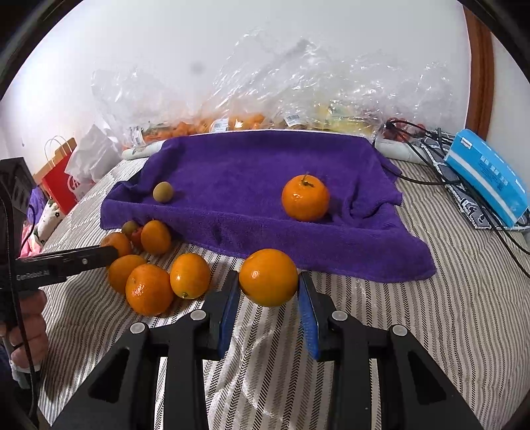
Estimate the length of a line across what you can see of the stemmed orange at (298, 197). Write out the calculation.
True span ~ 4.4 cm
Edges: (281, 197), (330, 197)
Span in pixels = 330 - 281 = 49 px
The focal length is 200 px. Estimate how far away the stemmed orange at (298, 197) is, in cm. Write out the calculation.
Distance = focal length * true span / span in pixels = 200 * 4.4 / 49 = 18.0 cm
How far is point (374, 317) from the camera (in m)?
0.12
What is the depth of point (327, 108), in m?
0.31
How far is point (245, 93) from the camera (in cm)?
37.2
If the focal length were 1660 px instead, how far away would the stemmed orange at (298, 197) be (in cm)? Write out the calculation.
Distance = focal length * true span / span in pixels = 1660 * 4.4 / 49 = 149.1 cm
